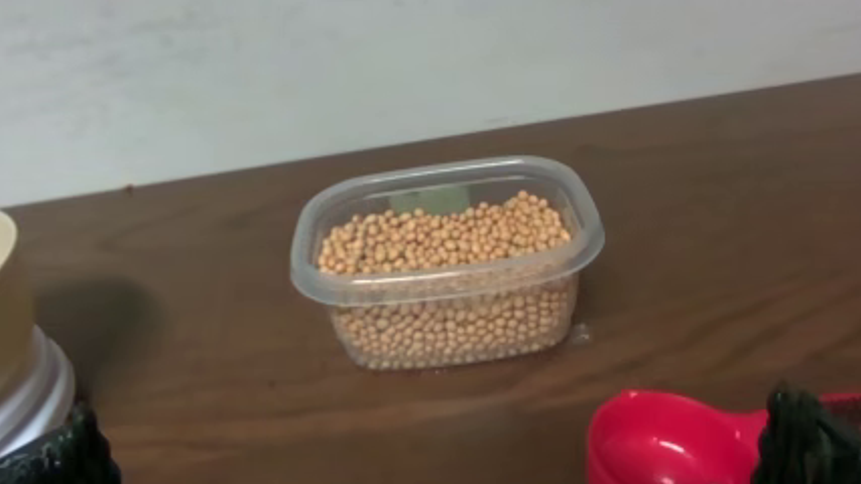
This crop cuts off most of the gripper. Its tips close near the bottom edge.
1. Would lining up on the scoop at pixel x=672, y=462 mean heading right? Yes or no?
yes
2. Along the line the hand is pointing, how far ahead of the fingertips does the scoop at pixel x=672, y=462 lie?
0.140 m
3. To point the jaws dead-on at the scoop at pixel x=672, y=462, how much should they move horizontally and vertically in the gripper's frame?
0.105 m right, 0.130 m down
